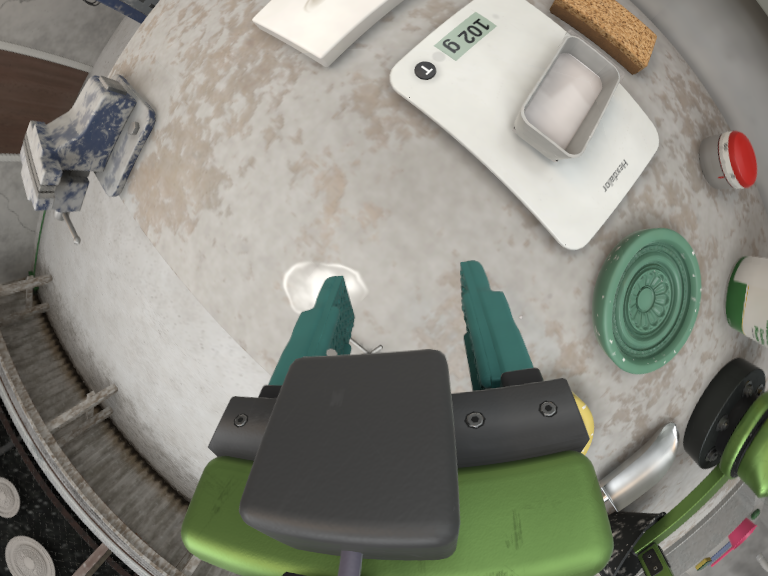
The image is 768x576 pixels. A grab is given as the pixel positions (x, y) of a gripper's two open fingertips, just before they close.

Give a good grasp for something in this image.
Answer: [[718, 124], [734, 198]]

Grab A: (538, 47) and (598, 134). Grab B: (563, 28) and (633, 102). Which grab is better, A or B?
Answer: A

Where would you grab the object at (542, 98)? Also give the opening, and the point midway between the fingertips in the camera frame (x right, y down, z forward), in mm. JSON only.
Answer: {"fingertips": [[521, 76], [596, 133]], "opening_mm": 76, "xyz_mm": [142, -148, 185]}

